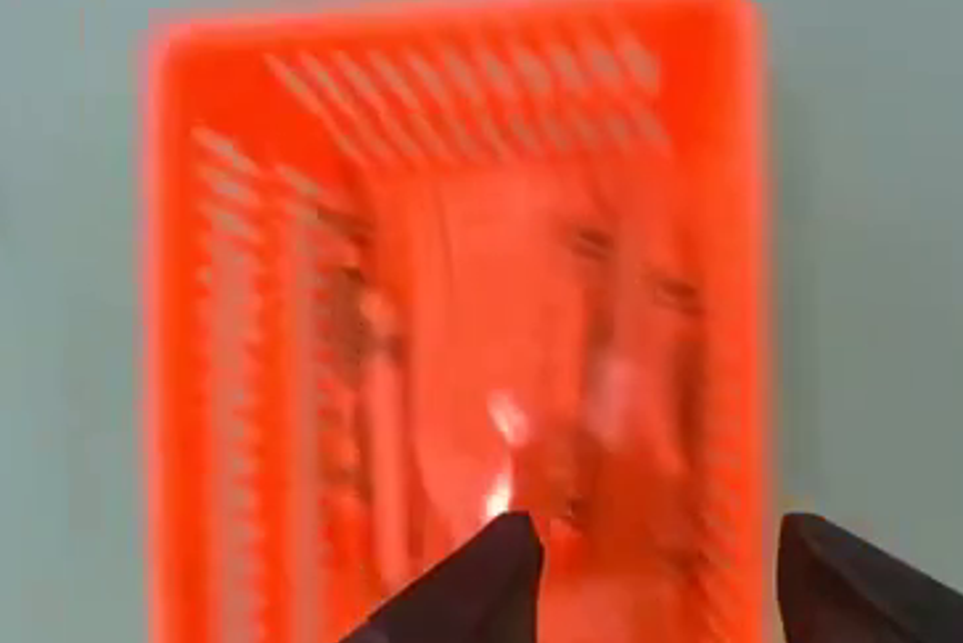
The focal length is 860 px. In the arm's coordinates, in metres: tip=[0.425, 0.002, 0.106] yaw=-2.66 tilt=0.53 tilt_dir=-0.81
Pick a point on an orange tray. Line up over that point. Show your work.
Orange tray: pixel (503, 112)
Spot straight below the gripper: (688, 551)
Error right in the image ≈ -0.039 m
Error up in the image ≈ 0.098 m
Image right, in the arm's axes = (cos(yaw), sin(yaw)) = (cos(-2.66), sin(-2.66)) = (-0.886, -0.463)
Image up, in the arm's axes = (-sin(yaw), cos(yaw)) = (0.463, -0.886)
Move = error right * image right + error up * image up = -0.039 * (-0.886, -0.463) + 0.098 * (0.463, -0.886) = (0.080, -0.069) m
Target = tip + move = (0.425, 0.002) + (0.080, -0.069) = (0.505, -0.067) m
Length of the move = sqrt(0.080^2 + (-0.069)^2) = 0.106 m
Lined up to begin with (within 0.02 m)? 0.106 >= 0.02, so no
